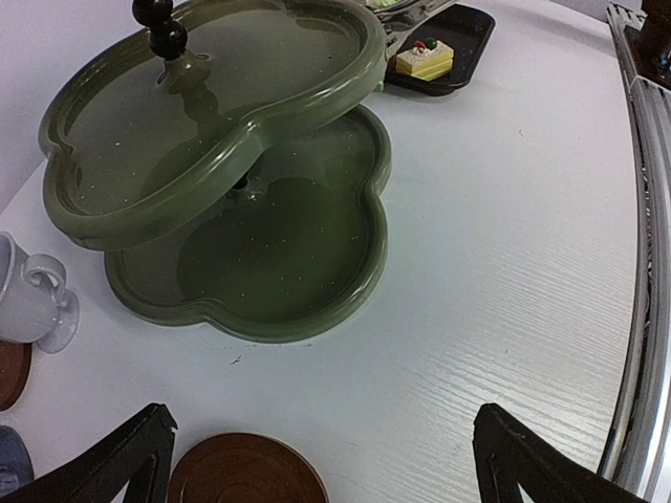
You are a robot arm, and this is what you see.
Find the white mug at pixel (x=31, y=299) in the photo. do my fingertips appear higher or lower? The fingertips are lower in the photo.
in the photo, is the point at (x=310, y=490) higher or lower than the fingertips The point at (x=310, y=490) is lower in the photo.
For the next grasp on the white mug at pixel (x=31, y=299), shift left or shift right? My answer: left.
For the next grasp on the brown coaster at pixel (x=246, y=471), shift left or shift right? My answer: left.
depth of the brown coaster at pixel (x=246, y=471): About 19.3 cm.
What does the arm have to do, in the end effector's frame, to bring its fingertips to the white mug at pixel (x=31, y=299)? The gripper should go 22.6 cm left, 3.9 cm down and 10.9 cm forward.
